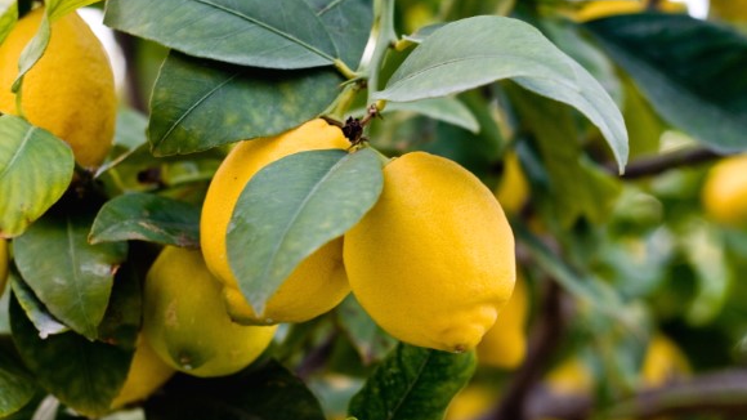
How wide does the hand have to open to take the ripe lemon at [312, 271] (mm)? Leave out the unit.
56
Can you tell how far the dark green leaf at [500, 62] is from the camera (mm)? Leave out the unit.
591
Quick check: how far is the dark green leaf at [500, 62] from the ripe lemon at [312, 271] (mm)? Leave out the unit.
113
